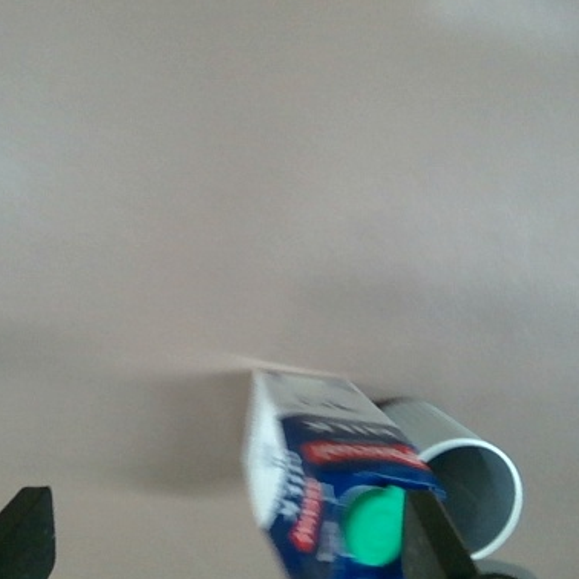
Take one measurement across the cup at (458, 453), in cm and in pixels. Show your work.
Real size: about 10.0 cm
Edges: (428, 402), (509, 536)
Size in the image = sqrt((509 - 428)^2 + (536 - 402)^2) = 157 px
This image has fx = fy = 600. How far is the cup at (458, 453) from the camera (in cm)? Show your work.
Depth = focal length * real size / size in the image = 600 * 10.0 / 157 = 38.2 cm
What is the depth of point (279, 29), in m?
0.412
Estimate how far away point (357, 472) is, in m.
0.268
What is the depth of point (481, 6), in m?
0.425
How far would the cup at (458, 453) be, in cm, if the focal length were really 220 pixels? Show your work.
Depth = focal length * real size / size in the image = 220 * 10.0 / 157 = 14.0 cm
